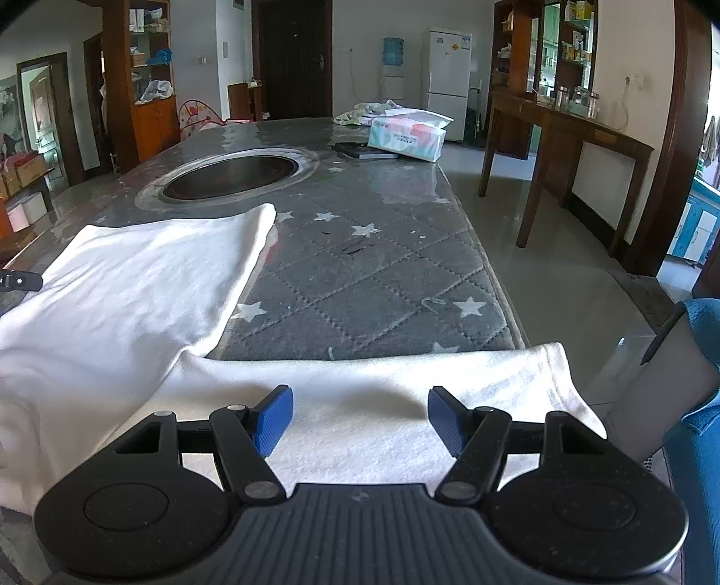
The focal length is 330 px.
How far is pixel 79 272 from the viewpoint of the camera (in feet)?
0.850

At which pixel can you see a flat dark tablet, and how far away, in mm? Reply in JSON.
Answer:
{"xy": [365, 150], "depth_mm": 539}

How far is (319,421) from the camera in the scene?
0.531 ft

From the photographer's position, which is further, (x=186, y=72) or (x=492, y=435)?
(x=186, y=72)

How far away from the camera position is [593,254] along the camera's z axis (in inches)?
64.88

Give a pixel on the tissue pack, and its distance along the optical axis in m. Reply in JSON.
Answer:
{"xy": [407, 137], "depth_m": 0.490}

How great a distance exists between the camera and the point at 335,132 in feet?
2.355

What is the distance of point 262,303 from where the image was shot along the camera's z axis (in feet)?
0.762

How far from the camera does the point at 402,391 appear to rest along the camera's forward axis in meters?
0.176

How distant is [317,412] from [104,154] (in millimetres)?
4660

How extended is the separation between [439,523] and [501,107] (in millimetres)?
2200

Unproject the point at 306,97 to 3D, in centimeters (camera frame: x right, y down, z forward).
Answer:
(-69.4, -279.8, 369.2)

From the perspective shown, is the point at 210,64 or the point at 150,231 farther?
the point at 210,64

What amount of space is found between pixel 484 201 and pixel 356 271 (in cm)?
217.2

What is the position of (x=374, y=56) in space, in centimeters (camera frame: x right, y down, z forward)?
(18.4, -316.4, 324.6)

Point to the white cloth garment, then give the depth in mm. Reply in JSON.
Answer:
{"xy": [135, 288], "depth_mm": 239}

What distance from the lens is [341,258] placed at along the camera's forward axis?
0.913 feet

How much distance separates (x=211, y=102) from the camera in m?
2.892

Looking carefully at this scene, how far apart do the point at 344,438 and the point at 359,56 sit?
449.7cm

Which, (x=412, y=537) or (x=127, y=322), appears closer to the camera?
(x=412, y=537)
